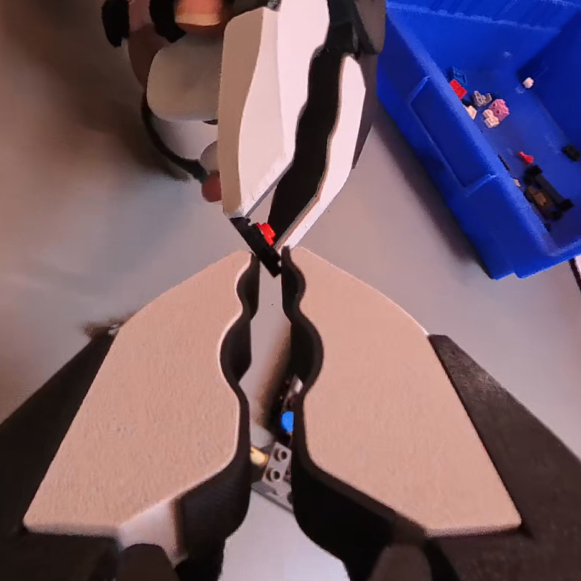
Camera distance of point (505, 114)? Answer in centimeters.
45.4
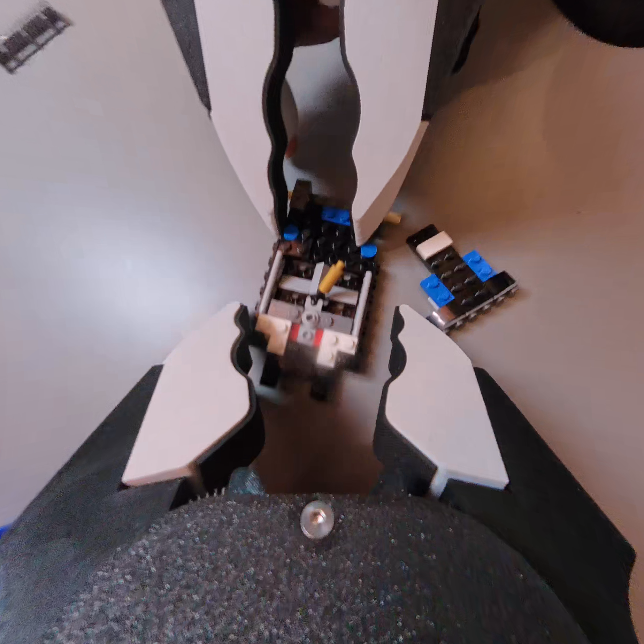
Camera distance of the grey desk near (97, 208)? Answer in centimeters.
15.9
